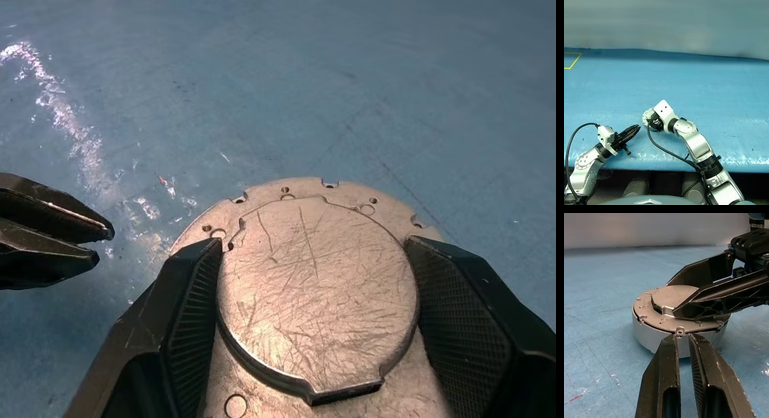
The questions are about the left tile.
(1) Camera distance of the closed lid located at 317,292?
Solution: 9.1 cm or so.
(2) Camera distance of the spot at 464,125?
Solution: 21.6 cm or so.
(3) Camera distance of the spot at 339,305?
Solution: 8.8 cm or so.
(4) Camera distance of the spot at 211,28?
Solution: 30.4 cm or so.
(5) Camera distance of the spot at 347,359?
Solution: 7.9 cm or so.
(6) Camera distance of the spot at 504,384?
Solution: 6.1 cm or so.
